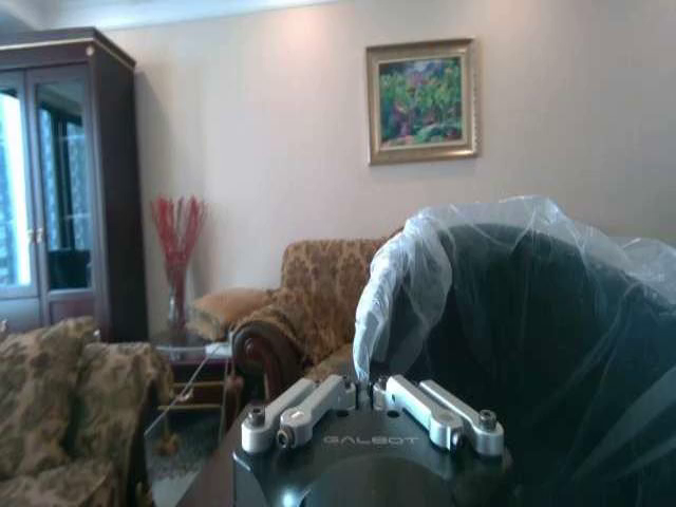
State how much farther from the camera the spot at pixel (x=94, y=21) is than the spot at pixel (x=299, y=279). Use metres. 0.41 m
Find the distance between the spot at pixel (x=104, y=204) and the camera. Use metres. 2.34 m
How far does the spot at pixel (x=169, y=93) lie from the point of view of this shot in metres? 2.72 m
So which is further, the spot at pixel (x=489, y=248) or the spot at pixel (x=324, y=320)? the spot at pixel (x=324, y=320)
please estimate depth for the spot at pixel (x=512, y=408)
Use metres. 0.25 m
